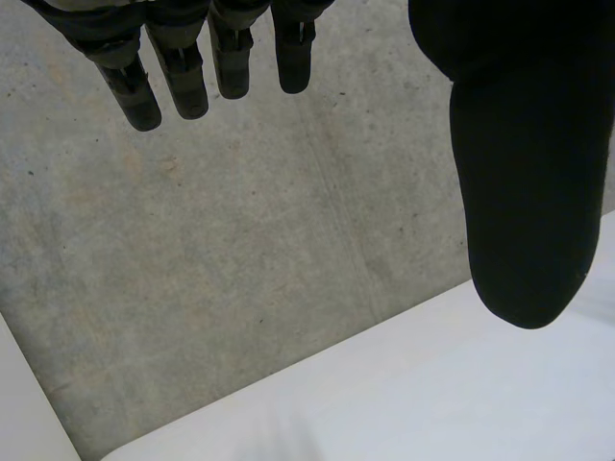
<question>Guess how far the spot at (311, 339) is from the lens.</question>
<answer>~70.0 cm</answer>
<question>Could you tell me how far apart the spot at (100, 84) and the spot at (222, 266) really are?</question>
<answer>~34.7 cm</answer>
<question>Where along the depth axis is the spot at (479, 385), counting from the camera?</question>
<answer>~46.0 cm</answer>
